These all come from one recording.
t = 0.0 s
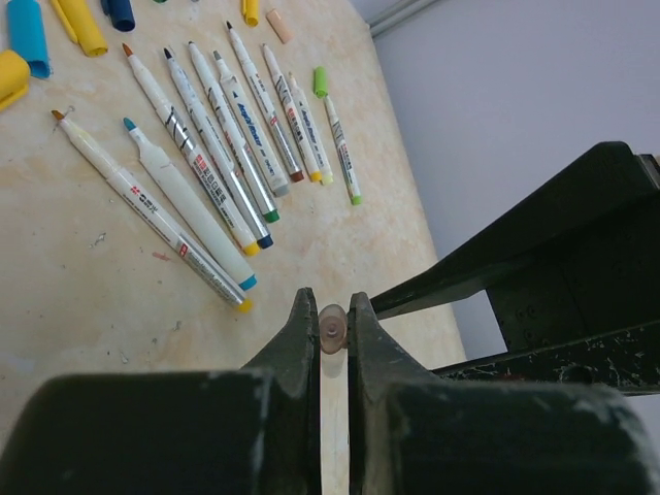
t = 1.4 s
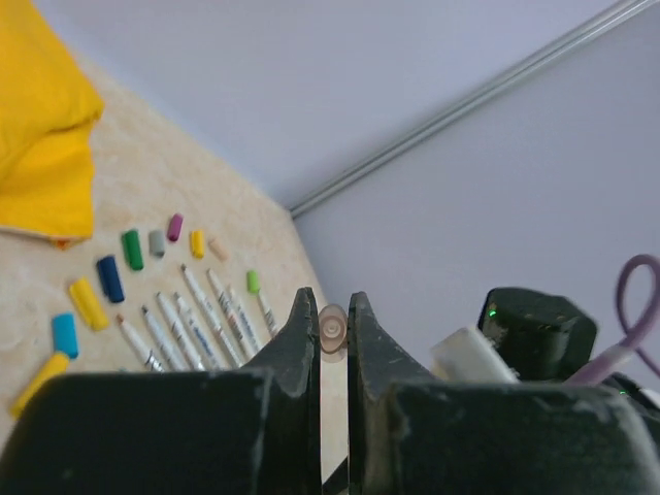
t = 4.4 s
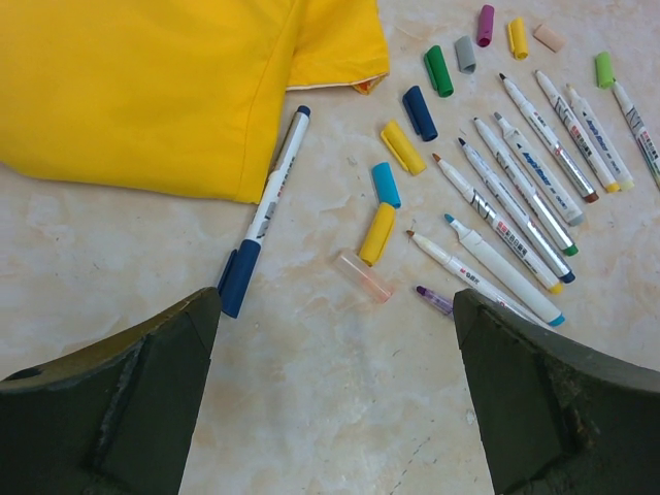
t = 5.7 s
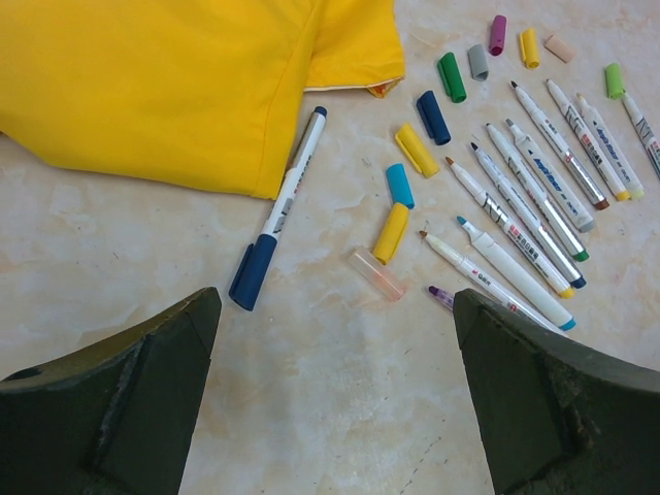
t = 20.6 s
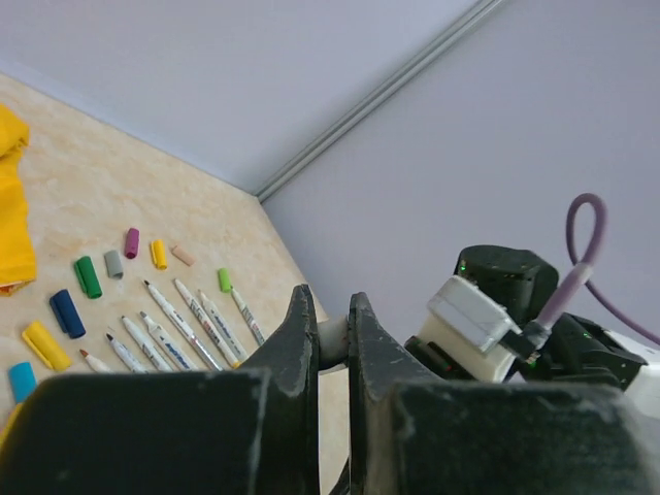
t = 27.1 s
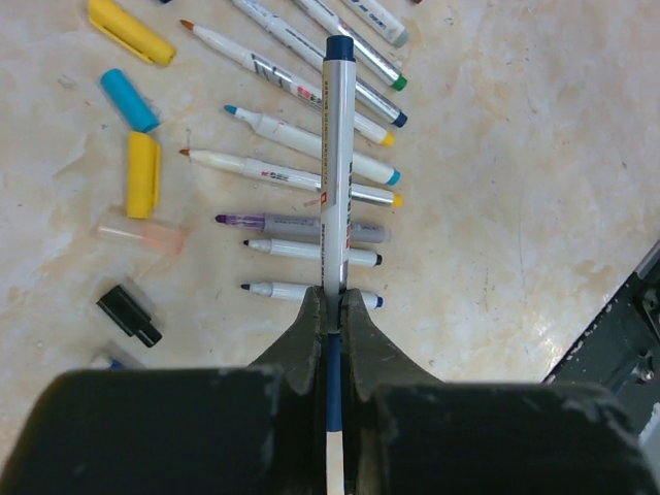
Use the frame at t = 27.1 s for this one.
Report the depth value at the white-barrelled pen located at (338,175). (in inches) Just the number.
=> 5.2
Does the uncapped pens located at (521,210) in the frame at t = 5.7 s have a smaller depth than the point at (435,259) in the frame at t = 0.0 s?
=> Yes.
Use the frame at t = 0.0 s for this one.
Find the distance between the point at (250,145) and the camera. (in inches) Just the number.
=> 11.7
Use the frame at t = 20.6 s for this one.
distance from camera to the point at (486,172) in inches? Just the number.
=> 32.3
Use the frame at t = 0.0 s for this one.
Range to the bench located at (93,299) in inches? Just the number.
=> 6.5
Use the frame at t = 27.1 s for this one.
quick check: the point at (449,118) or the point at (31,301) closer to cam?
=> point at (31,301)
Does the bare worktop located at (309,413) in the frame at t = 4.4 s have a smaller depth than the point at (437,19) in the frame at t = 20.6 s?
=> Yes.
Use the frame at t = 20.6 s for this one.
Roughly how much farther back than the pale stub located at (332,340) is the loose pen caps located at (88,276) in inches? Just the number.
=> 10.4
